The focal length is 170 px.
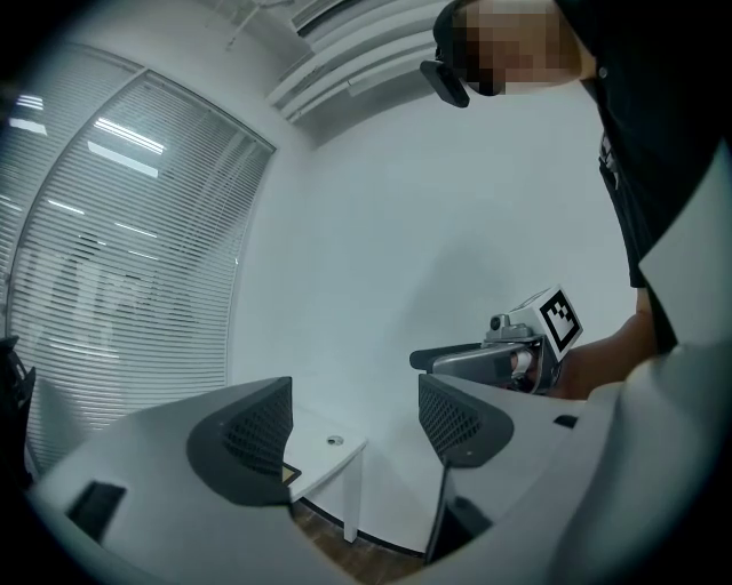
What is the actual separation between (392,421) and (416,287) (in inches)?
21.79

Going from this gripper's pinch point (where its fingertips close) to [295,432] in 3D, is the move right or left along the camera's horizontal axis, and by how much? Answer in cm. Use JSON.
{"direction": "left", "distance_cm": 30.7}

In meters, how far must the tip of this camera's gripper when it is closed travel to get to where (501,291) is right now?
0.618

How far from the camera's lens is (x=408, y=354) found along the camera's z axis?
2.066ft

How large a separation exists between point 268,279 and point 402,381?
3.017 ft

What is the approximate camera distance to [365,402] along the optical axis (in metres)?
0.670

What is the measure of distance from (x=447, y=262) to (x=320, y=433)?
89.3cm

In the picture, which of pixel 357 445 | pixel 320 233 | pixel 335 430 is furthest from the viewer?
pixel 320 233

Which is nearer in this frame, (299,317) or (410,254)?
(410,254)

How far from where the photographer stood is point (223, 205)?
732 millimetres

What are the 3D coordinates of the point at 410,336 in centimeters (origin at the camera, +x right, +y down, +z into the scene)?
(17.4, 16.9, 64.1)

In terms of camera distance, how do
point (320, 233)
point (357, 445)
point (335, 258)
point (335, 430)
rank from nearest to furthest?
point (357, 445), point (335, 430), point (335, 258), point (320, 233)

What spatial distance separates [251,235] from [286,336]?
639 mm

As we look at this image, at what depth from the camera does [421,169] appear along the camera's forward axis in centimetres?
74.1

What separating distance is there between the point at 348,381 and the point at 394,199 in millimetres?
895

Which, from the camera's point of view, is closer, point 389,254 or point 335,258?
point 389,254

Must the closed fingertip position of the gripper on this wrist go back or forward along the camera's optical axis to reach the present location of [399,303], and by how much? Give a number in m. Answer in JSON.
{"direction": "forward", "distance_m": 0.575}

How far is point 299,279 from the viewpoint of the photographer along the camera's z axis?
1009 millimetres

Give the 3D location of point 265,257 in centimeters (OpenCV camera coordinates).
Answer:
(-60.5, -21.6, 95.9)

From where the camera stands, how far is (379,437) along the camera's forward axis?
60.5cm

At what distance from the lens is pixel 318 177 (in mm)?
1143

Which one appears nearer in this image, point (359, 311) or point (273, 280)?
point (359, 311)

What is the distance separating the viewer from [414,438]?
542 millimetres

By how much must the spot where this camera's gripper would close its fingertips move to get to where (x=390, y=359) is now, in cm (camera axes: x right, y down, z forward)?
(9.4, 21.3, 54.9)

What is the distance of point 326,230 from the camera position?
96.9cm

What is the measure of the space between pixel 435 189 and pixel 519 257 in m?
0.468

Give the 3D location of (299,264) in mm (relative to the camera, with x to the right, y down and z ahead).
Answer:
(-413, -179, 1034)
